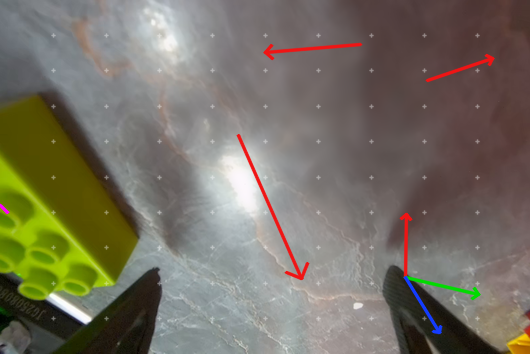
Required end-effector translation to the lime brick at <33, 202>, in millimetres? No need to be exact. 66 millimetres to the left, 47 millimetres up and 10 millimetres back
